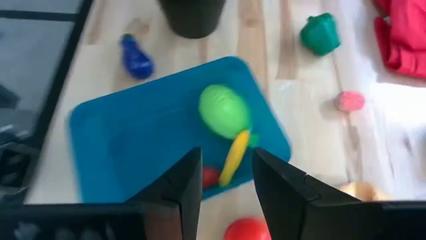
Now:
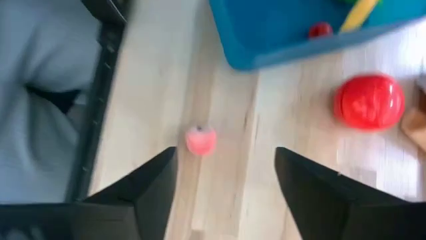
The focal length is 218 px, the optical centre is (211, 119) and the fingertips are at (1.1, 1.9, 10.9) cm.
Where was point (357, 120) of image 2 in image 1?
out of view
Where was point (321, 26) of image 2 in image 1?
[205, 173]
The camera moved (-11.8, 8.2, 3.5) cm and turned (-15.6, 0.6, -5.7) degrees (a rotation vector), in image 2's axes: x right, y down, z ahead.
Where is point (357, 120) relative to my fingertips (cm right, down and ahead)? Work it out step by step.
In image 1: out of view, so can't triangulate
Estimated depth ≈ 19.4 cm
Right of the camera ≈ 13.2 cm
Down from the camera ≈ 0.1 cm
From the fingertips = (right, down, depth) − fingertips = (13.2, 0.1, 19.4) − (1.1, 1.9, 10.9) = (12.1, -1.8, 8.5) cm
Between the fingers? no
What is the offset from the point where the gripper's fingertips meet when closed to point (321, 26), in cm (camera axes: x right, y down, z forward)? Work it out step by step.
In image 1: (205, 173)
Lens distortion: small
With the camera's turn undone = (205, 173) rotated by (15.6, -0.6, 5.7) degrees = (201, 112)
Disparity in x = 201 − 321 = -120 px
Pixels from centre = 201 − 211 = -10 px
Depth = (focal length × move right − pixels from centre × move ahead) ÷ disparity = (218 × (-11.8) − (-10) × 3.5) ÷ (-120) = (-2572.4 − (-35)) ÷ (-120) = -2537.4 ÷ (-120) = 21.1 cm
Right of the camera ≈ 10.8 cm
Down from the camera ≈ -9.2 cm
From the fingertips = (right, down, depth) − fingertips = (10.8, -9.2, 21.1) − (1.1, 1.9, 10.9) = (9.7, -11.1, 10.2) cm
Between the fingers? no
